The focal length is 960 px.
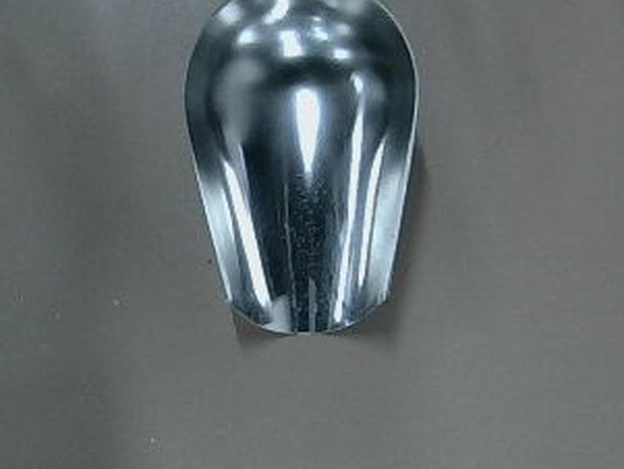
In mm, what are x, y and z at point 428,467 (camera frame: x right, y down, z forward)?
(50, 101, 414)

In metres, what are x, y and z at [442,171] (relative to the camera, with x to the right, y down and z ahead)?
(0.057, -0.028, 0.438)

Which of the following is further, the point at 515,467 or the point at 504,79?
the point at 504,79

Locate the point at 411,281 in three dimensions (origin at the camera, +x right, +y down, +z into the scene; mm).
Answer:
(44, 21, 429)

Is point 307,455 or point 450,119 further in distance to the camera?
point 450,119

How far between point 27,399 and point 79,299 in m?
0.050

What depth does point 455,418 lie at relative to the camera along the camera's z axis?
0.418 m

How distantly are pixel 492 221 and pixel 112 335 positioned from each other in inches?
6.90

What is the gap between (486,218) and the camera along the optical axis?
1.421 ft

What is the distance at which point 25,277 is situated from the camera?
1.395 feet

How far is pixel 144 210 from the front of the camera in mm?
432

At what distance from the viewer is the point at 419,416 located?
0.418m

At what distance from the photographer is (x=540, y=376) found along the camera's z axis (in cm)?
42.1

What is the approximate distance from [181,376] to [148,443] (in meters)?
0.033

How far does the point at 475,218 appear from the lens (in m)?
0.433

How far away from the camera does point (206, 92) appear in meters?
0.403

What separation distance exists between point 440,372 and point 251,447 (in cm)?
8.8

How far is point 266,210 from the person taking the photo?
405mm

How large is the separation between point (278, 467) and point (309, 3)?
0.196 metres

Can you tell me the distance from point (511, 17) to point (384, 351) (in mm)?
160
